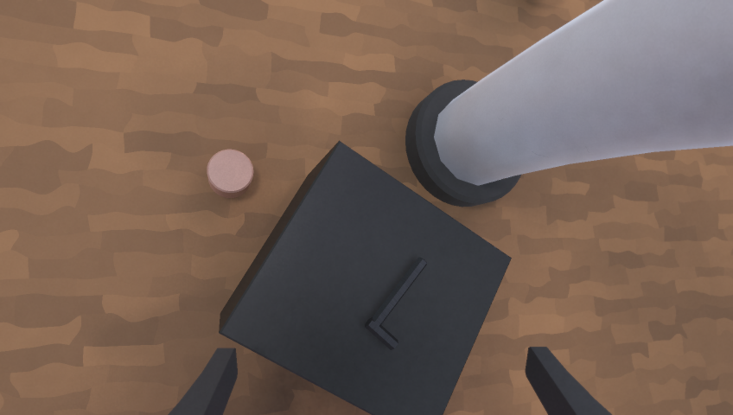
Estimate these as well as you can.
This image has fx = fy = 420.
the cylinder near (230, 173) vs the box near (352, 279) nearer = the box
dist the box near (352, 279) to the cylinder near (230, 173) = 100 millimeters
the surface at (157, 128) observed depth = 250 millimeters
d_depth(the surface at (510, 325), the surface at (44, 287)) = 86 millimeters
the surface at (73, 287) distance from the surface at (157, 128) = 98 millimeters
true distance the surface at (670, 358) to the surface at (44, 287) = 450 millimeters
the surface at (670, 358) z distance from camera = 352 millimeters
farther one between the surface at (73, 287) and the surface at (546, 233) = the surface at (546, 233)
